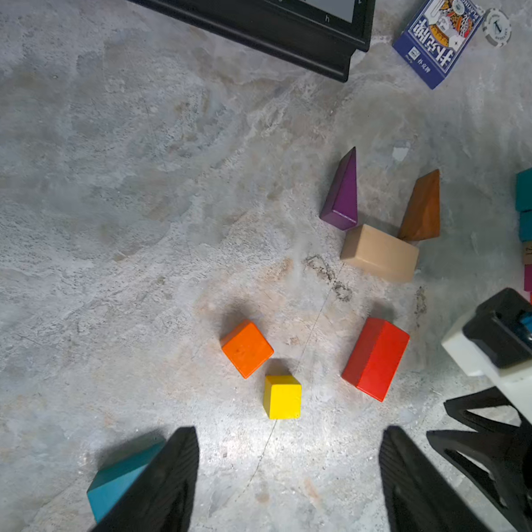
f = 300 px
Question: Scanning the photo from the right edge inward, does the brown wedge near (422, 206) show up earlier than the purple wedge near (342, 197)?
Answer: Yes

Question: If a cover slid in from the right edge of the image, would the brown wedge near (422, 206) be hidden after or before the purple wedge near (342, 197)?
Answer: Before

